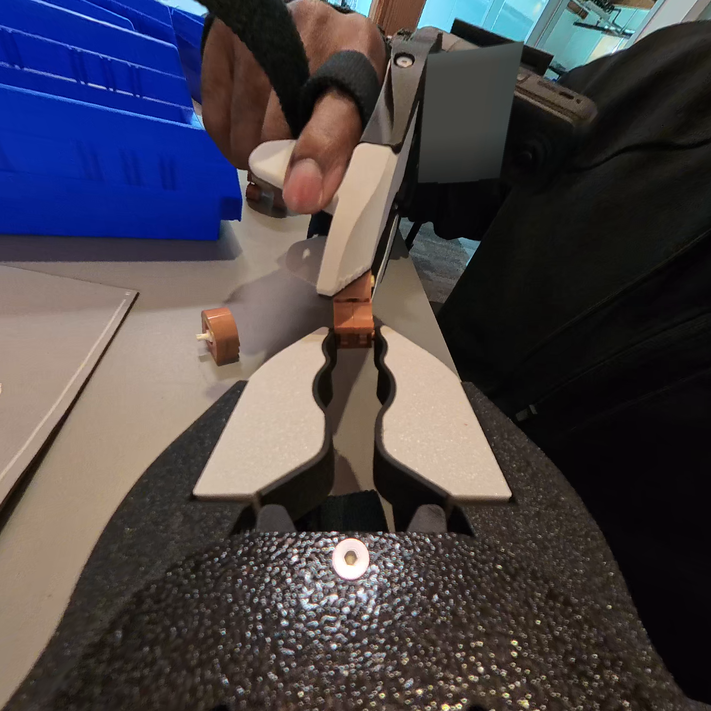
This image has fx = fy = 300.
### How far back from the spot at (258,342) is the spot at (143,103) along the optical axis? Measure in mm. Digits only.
90

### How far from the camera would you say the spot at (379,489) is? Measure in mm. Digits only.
75

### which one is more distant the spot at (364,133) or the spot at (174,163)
spot at (174,163)

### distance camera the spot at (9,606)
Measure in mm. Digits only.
120

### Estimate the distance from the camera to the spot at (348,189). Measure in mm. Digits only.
105

